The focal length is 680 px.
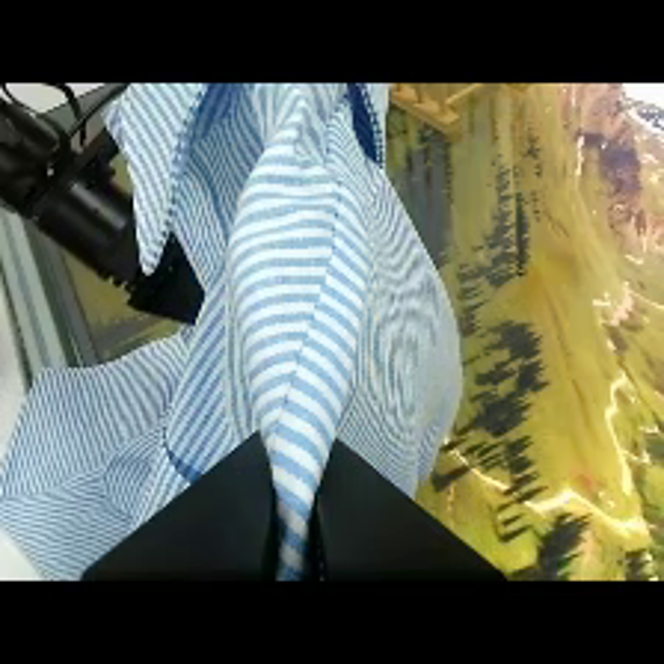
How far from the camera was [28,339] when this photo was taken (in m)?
0.754
